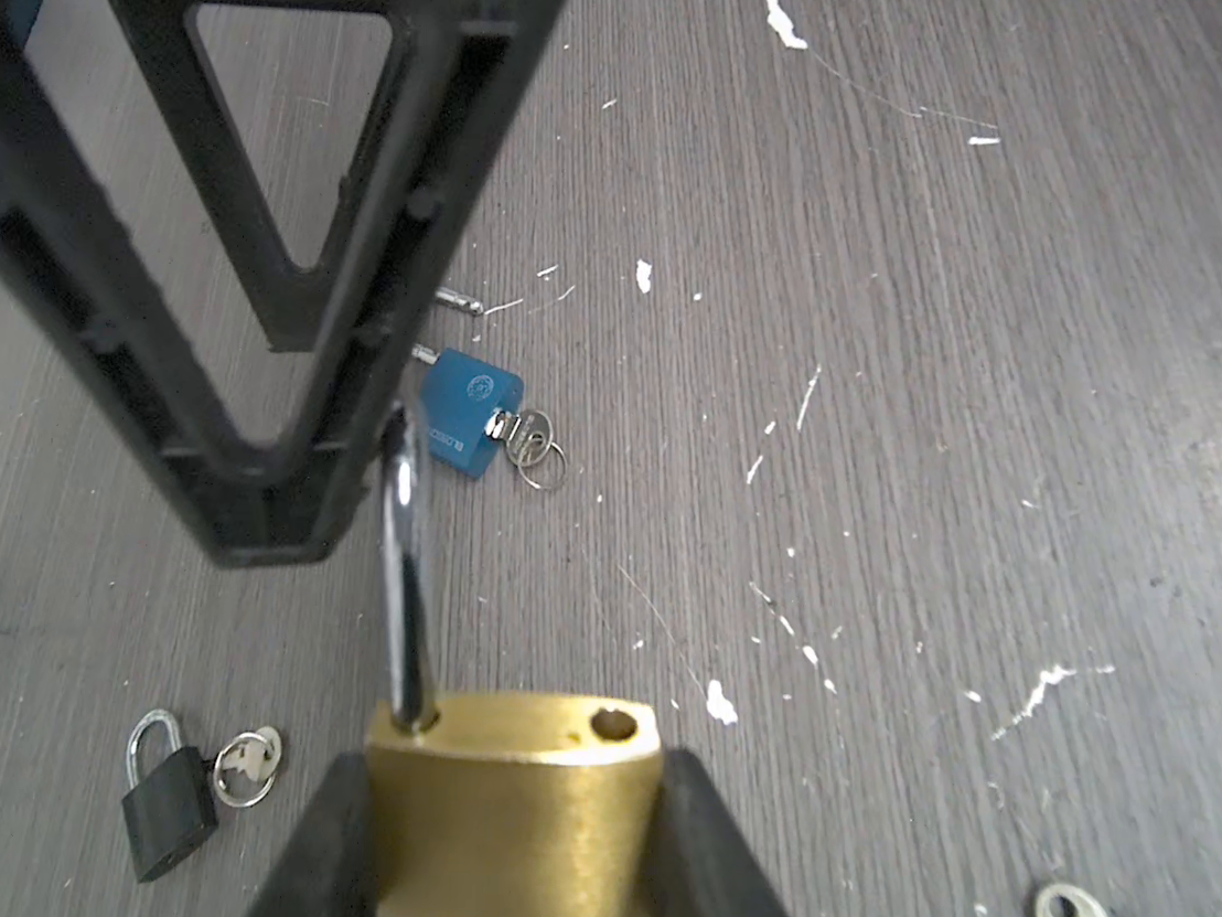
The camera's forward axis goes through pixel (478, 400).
Prompt: Hey, could you tell me where the brass padlock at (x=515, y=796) sits relative to the gripper camera? Give me x, y, z in cm, with the axes defined as x right, y up, z forward.
Response: (0.1, -4.5, 8.5)

Prompt: From the gripper camera's point of view, where exactly is the lock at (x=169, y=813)? Please answer with x, y, z in cm using the axes x right, y up, z forward.
Response: (-12.0, -14.4, 26.0)

